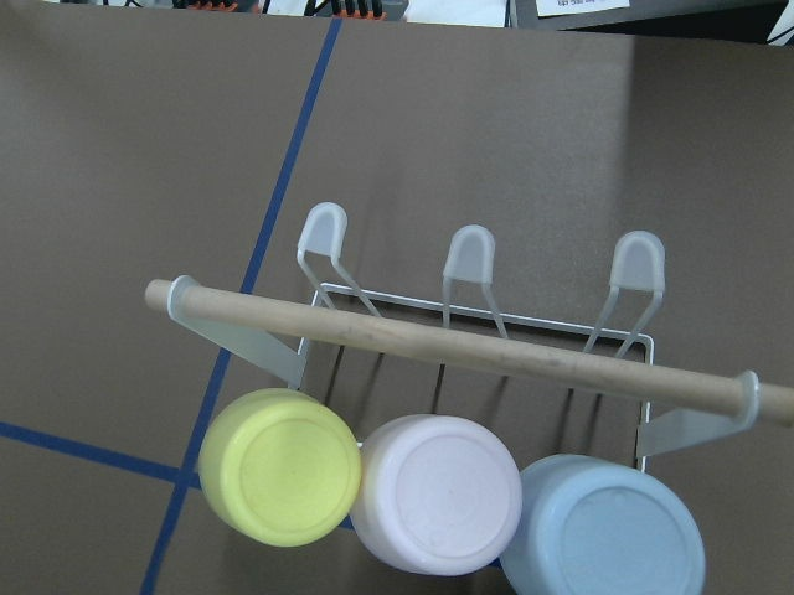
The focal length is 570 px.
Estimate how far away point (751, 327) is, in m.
0.368
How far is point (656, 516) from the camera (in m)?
0.201
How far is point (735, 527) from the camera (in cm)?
33.2
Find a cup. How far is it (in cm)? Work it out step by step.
Location: (279, 459)
Endpoints: (246, 533), (313, 400)
Apparent span = √((313 − 246)² + (533 − 400)²) = 149 px
Physical span ≈ 5.6 cm
Depth = focal length × physical span ÷ apparent span = 570 × 5.6 ÷ 149 = 21.4 cm
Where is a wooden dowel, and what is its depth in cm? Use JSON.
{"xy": [674, 387], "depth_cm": 19.7}
